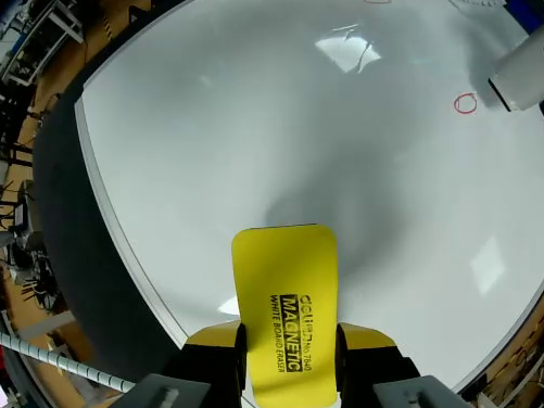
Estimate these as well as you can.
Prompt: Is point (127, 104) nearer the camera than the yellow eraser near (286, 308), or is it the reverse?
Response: The yellow eraser near (286, 308) is nearer.

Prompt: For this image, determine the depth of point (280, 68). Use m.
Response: Depth: 0.173 meters.

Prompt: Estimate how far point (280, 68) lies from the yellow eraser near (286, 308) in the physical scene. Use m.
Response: Looks like 0.181 meters.

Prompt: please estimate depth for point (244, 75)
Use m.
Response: Around 0.176 meters.

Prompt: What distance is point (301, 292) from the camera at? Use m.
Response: Looks like 0.090 meters.

